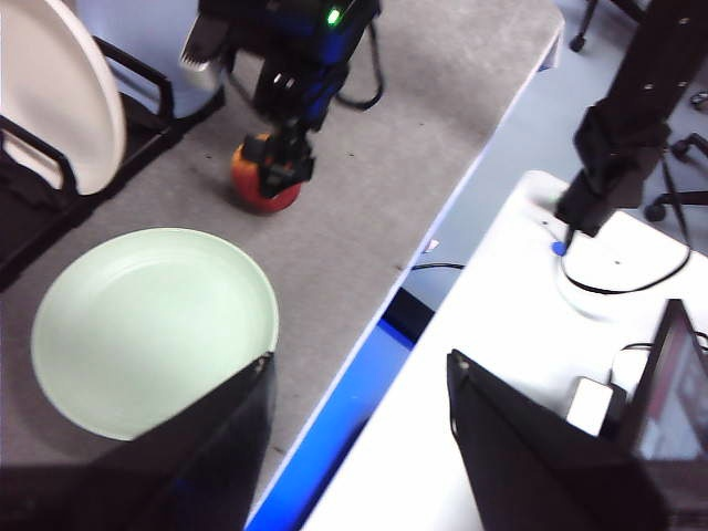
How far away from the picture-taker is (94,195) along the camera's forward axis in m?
0.51

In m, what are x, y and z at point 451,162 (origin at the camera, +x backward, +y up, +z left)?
(-0.618, 0.128, -0.110)

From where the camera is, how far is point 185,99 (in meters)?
0.55

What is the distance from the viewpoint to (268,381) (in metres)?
0.12

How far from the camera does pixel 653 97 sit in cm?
43.1

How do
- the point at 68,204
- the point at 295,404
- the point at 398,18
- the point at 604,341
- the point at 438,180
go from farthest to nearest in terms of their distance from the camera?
the point at 398,18 → the point at 438,180 → the point at 604,341 → the point at 68,204 → the point at 295,404

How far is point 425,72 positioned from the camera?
693 mm

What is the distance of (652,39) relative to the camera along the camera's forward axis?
40.3cm

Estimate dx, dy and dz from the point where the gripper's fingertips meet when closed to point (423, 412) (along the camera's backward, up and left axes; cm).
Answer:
(-34.0, -10.5, -5.5)

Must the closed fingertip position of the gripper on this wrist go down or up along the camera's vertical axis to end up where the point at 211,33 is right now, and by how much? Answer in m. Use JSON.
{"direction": "up", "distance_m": 0.198}

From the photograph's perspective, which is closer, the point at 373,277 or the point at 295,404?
the point at 295,404

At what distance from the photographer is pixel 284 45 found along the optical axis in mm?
359

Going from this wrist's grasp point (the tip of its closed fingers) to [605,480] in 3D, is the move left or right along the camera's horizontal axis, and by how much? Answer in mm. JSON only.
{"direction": "right", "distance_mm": 31}

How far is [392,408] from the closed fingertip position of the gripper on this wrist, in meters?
0.35

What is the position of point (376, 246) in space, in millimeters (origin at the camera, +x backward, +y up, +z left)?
(-542, 22, -15)

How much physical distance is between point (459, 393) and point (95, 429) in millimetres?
368

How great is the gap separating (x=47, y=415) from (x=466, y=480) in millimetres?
357

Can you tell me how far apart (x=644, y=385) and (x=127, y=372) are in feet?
1.36

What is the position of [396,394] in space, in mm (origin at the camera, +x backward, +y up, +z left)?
(-468, -120, -32)

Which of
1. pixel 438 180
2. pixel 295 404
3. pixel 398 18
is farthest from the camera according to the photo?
pixel 398 18

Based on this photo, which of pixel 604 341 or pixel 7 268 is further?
pixel 604 341

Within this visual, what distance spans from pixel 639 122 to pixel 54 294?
539 millimetres

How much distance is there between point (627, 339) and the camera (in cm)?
53.1

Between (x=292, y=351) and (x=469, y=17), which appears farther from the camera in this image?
(x=469, y=17)

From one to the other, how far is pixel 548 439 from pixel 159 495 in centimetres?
6.2

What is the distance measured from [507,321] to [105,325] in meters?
0.39

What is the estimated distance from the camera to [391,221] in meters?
0.56
